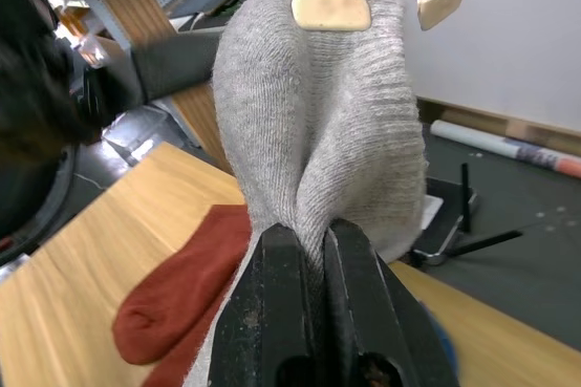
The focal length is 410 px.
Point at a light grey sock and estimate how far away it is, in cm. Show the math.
Position in the image: (320, 129)
Edges: (221, 133), (417, 110)
Size in the image = √((417 - 221)² + (133 - 110)²) = 197 px
Physical size ≈ 5.0 cm
Distance = focal length × physical size / size in the image = 410 × 5.0 / 197 = 10.4 cm
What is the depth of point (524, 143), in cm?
98.3
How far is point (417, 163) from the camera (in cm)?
10.3
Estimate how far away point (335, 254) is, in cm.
7.7
